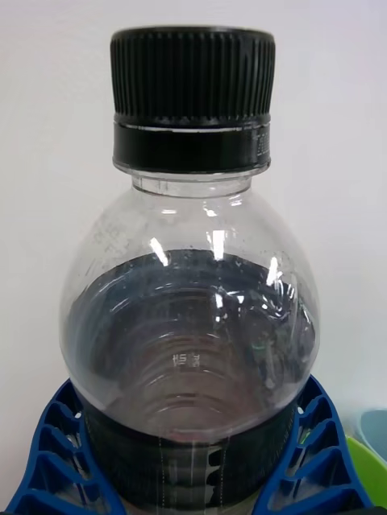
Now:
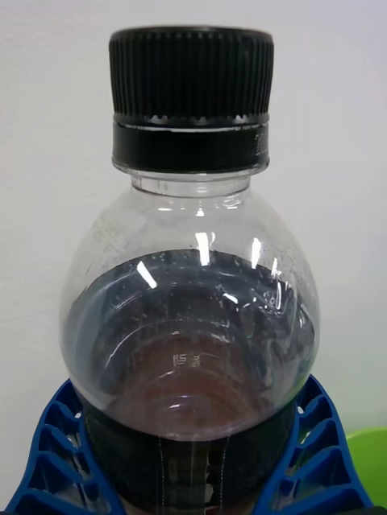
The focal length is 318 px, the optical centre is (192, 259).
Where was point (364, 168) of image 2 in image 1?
[308, 232]
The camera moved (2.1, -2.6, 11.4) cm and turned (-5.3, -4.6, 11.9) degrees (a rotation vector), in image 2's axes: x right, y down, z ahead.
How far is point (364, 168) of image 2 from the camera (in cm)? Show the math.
Same point in image 1: (308, 232)
Lens distortion: small
With the camera's turn undone = (308, 232) rotated by (5.3, 4.6, -11.9) degrees = (328, 173)
Shift in x = 328 − 364 = -36 px
Pixels from centre = 328 − 192 = 136 px
Depth = (focal length × move right − pixels from centre × move ahead) / shift = (318 × 2.1 − 136 × 11.4) / (-36) = (667.8 − 1550.4) / (-36) = -882.6 / (-36) = 24.5 cm
